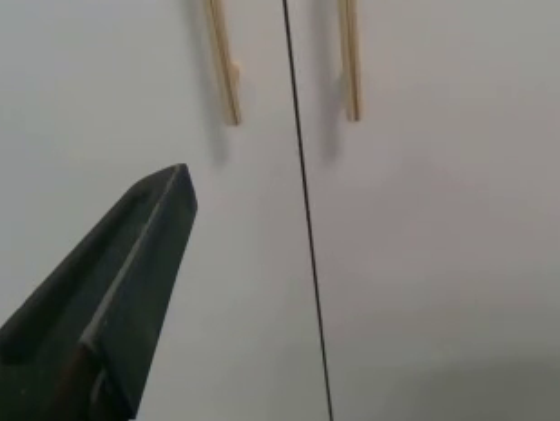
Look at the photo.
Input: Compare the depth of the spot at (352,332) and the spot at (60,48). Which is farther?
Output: The spot at (352,332) is the more distant one.
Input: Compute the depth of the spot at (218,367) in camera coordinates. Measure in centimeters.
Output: Around 58.6 centimetres.
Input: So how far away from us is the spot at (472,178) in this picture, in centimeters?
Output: The camera is 43.3 centimetres from the spot at (472,178).
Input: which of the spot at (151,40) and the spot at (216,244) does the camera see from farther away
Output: The spot at (216,244) is further away.
